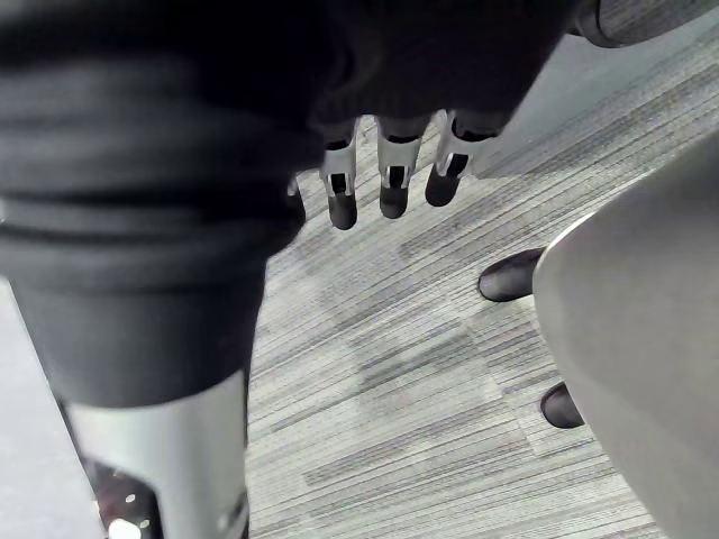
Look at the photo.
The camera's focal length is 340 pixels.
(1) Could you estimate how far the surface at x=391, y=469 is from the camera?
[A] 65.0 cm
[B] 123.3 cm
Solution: A
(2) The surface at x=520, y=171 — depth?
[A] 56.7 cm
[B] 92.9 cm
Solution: A
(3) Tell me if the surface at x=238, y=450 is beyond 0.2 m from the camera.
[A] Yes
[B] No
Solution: B
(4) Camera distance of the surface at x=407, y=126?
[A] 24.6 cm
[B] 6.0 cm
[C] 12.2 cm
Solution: C
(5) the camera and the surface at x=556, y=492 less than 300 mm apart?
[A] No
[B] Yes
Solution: A
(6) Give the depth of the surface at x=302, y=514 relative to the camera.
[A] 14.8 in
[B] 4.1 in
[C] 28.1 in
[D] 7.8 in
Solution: C
